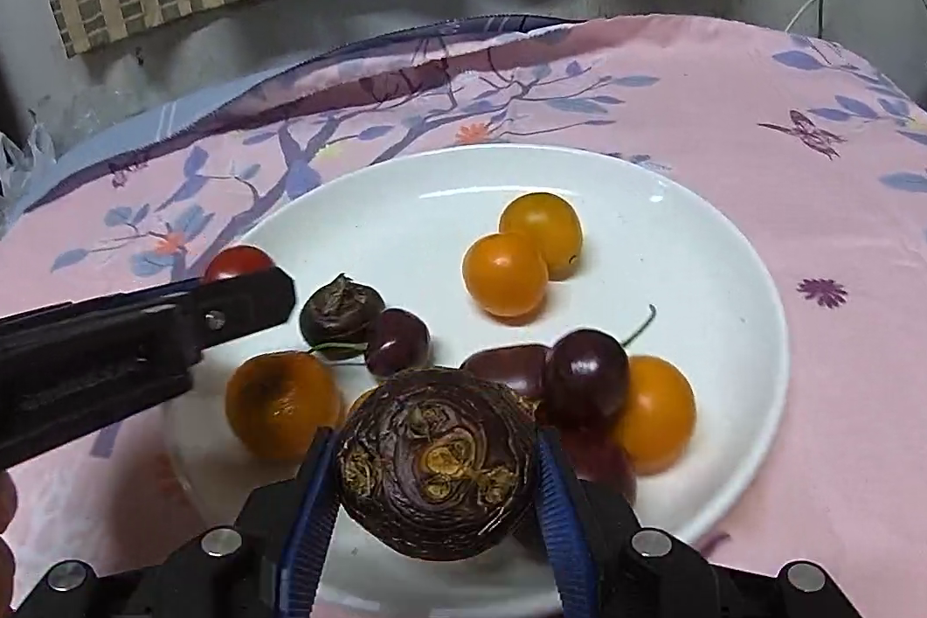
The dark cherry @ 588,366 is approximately 23 mm in width.
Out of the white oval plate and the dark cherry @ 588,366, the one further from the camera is the white oval plate.
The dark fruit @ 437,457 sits 103 mm from the camera.
